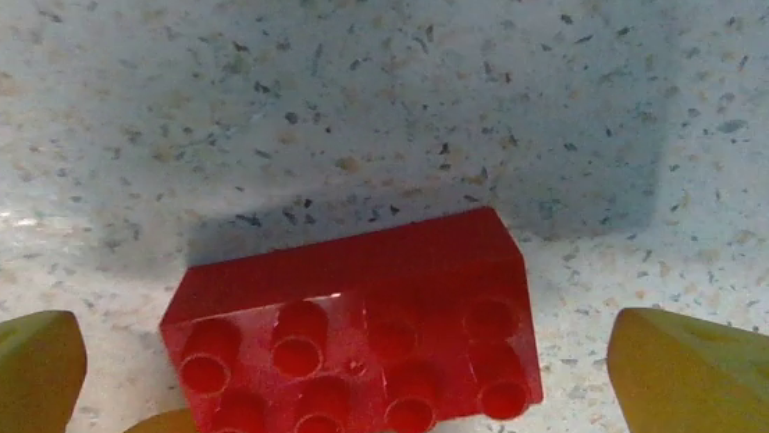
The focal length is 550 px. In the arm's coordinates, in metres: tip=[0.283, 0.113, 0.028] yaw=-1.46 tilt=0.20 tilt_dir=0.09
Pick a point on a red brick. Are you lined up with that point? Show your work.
Red brick: at (356, 348)
Spot straight below the gripper: (345, 335)
Offset right in the image ≈ 0.002 m
Offset up in the image ≈ -0.002 m
Image right, in the arm's axes = (cos(yaw), sin(yaw)) = (cos(-1.46), sin(-1.46)) = (0.111, -0.994)
Image up, in the arm's axes = (-sin(yaw), cos(yaw)) = (0.994, 0.111)
Move = offset right * image right + offset up * image up = 0.002 * (0.111, -0.994) + (-0.002) * (0.994, 0.111) = (-0.002, -0.002) m
New position = tip + move = (0.283, 0.113) + (-0.002, -0.002) = (0.281, 0.111) m
Length of the move = sqrt((-0.002)^2 + (-0.002)^2) = 0.003 m
Lined up (within 0.02 m)? 0.003 < 0.02, so yes
